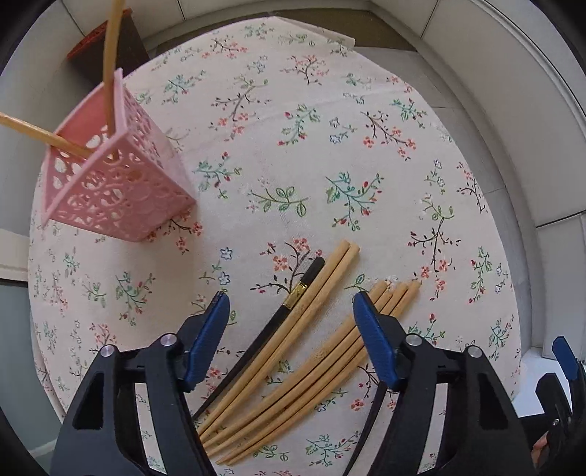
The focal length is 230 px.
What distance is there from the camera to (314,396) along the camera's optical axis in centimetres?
13.8

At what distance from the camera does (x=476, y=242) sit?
6.29 inches

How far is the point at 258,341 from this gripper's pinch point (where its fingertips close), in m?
0.05

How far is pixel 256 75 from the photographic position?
18.6cm

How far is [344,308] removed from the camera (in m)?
0.15

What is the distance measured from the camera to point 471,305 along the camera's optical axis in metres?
0.15

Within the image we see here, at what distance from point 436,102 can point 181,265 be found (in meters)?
0.77

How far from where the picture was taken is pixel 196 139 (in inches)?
6.92

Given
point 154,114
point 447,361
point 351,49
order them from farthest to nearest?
point 351,49
point 154,114
point 447,361

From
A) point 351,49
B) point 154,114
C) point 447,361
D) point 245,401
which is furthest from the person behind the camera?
point 351,49

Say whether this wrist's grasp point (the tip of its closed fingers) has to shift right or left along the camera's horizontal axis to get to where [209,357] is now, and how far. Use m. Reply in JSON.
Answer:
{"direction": "left", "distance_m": 0.035}

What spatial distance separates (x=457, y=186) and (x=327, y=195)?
0.430ft

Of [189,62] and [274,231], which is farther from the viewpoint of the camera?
[189,62]

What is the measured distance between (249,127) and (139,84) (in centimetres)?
18.0

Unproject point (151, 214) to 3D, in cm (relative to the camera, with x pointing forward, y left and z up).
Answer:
(13.8, 10.1, 1.8)

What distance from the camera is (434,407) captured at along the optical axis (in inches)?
5.29

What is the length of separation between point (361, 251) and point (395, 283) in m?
0.04

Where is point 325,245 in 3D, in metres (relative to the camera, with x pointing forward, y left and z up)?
(0.160, -0.023, -0.004)

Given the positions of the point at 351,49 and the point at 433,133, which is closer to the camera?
the point at 433,133

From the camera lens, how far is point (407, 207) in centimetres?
16.5

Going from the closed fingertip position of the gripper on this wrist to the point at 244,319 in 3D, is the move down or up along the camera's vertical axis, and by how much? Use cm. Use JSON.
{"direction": "down", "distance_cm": 2.2}

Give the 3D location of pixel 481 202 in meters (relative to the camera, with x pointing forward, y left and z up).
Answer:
(0.166, -0.188, 0.037)

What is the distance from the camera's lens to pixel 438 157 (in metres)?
0.17

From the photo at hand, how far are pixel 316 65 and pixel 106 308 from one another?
32.8 cm

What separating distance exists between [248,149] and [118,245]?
0.14 metres

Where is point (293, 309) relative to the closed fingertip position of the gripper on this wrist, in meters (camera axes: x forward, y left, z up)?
(0.017, 0.000, -0.013)
